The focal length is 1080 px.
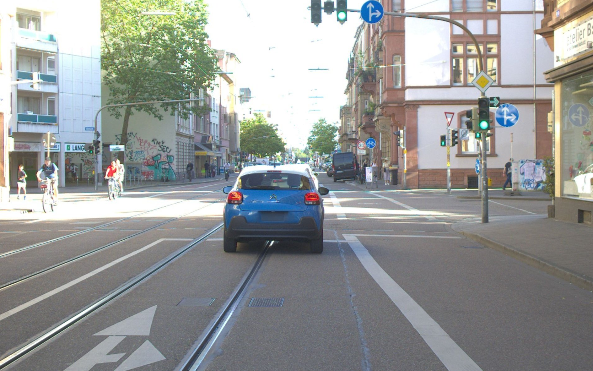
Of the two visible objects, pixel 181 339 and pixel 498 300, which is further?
pixel 498 300

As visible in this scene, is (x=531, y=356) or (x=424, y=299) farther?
(x=424, y=299)

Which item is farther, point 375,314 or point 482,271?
point 482,271

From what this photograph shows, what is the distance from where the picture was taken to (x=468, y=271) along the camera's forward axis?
15.4m

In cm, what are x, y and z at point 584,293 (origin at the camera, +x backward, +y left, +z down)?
(-1300, -348, 130)

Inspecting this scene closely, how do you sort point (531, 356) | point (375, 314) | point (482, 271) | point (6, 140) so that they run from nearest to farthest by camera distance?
1. point (531, 356)
2. point (375, 314)
3. point (482, 271)
4. point (6, 140)

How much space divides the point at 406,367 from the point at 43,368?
8.89 feet

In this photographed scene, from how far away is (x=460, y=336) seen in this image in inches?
379

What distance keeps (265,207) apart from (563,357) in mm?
9271

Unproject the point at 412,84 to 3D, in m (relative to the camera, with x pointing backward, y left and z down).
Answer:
(-61.27, -6.63, -5.70)

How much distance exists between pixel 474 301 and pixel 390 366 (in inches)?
161

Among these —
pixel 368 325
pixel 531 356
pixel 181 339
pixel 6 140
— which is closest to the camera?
pixel 531 356

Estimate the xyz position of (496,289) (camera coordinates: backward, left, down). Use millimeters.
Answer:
(-13211, -2453, 1270)

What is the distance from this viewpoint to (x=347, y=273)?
14885mm

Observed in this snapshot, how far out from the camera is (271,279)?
46.1ft

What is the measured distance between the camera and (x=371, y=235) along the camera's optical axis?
74.9ft

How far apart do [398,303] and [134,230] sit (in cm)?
1360

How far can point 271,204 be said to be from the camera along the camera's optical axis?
17390 millimetres

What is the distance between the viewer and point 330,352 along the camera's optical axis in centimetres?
873

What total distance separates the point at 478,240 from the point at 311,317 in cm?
1197

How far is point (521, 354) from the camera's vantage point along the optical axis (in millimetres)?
8615

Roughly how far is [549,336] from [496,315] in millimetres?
1360

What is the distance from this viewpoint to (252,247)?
18947 mm
